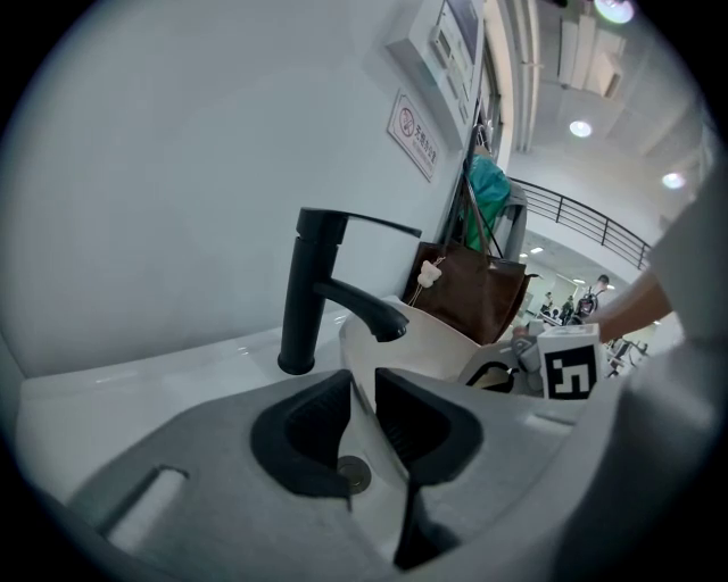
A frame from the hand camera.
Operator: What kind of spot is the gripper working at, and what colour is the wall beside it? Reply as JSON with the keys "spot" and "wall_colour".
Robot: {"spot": "washbasin", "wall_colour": "white"}
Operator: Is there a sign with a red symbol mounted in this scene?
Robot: Yes, on the wall.
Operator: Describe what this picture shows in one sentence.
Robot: A gripper with black fingers reaches over a white sink with a black faucet, with a brown bag beside it and a bright indoor space with a railed upper level behind.
Operator: What's the depth of the black tap near (313, 289) in this frame? Roughly is fine.
Robot: About 14 centimeters.
